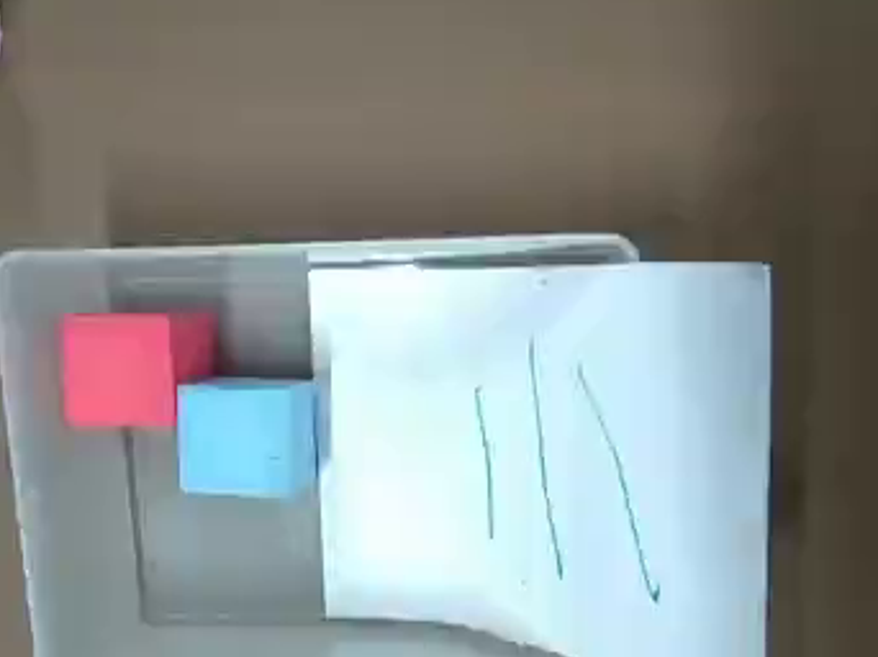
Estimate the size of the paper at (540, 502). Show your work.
Physical size ≈ 21.4 cm
Endpoints: (540, 270), (540, 645)
Apparent size = 645 - 270 = 375 px
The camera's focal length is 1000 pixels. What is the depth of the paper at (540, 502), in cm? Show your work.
Depth = focal length · physical size / apparent size = 1000 · 21.4 / 375 = 57.1 cm
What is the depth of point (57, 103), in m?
0.575
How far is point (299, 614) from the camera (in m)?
0.620
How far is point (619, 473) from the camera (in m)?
0.500
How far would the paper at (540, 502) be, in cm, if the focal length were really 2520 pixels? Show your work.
Depth = focal length · physical size / apparent size = 2520 · 21.4 / 375 = 143.8 cm
